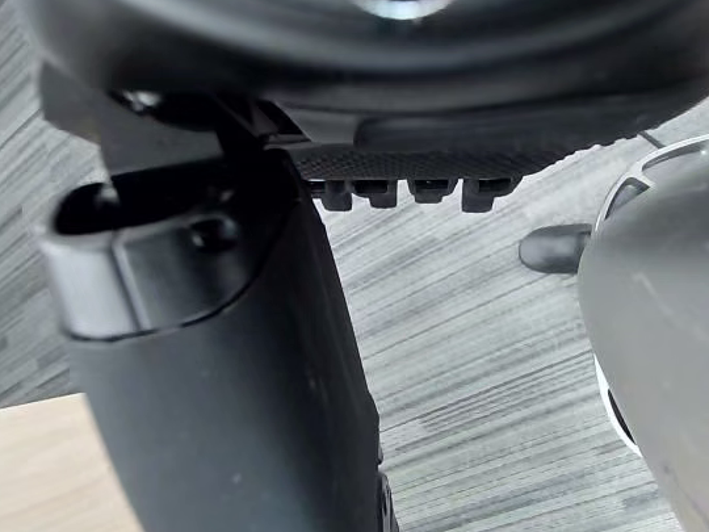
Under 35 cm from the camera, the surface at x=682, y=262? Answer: Yes
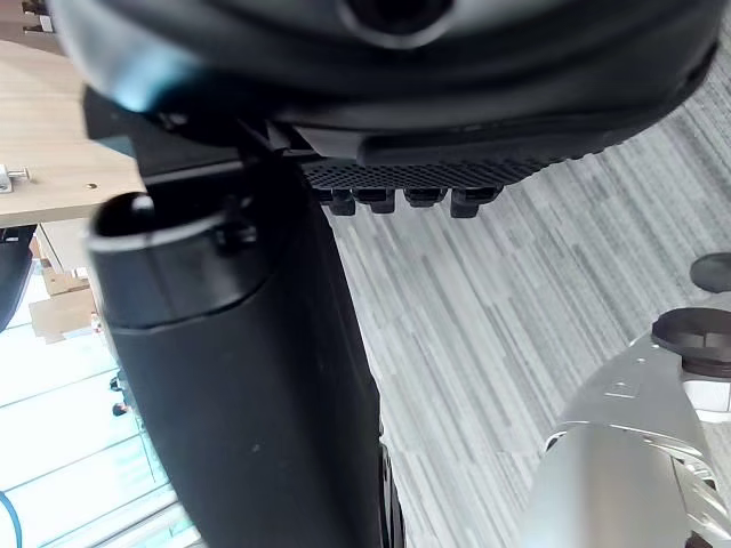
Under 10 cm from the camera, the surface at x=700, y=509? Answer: No
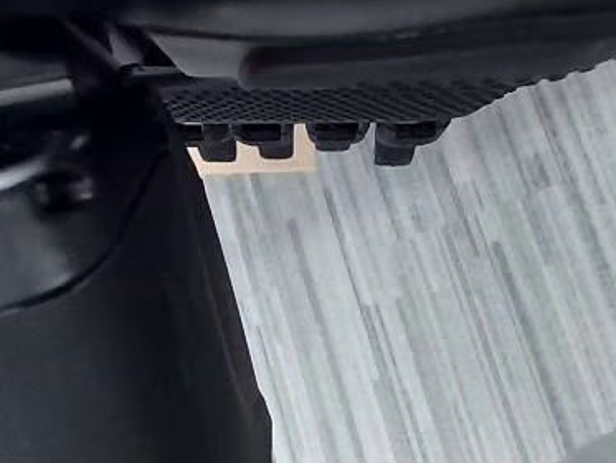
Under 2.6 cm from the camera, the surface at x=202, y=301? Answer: No
